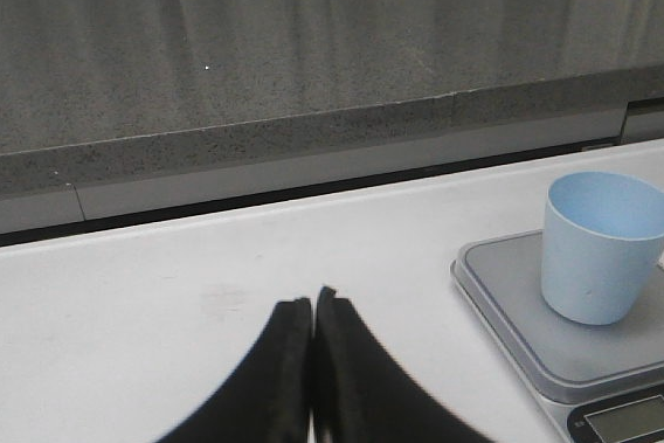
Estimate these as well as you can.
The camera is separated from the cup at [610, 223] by 0.392 metres.
